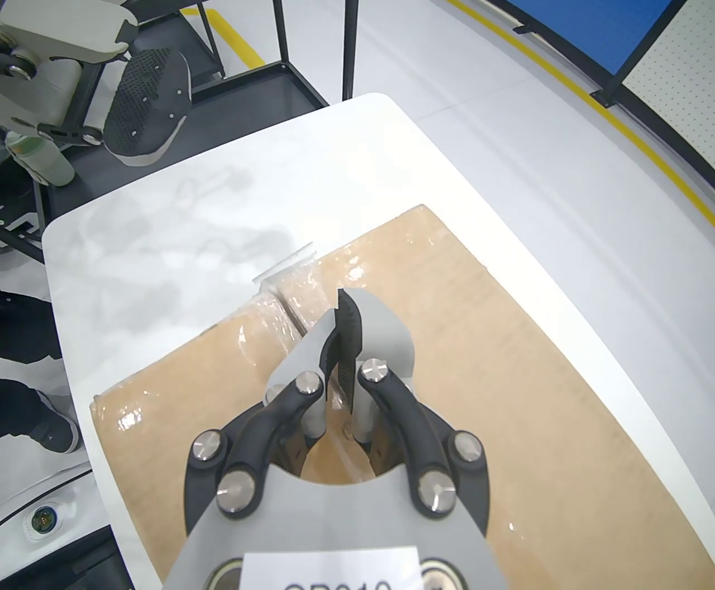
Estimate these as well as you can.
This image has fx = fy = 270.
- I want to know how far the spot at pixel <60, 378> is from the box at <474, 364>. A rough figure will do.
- Approximately 121 cm.
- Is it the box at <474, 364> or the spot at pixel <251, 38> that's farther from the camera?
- I'd go with the spot at pixel <251, 38>.
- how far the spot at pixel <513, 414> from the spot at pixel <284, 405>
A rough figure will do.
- Just about 14 cm.
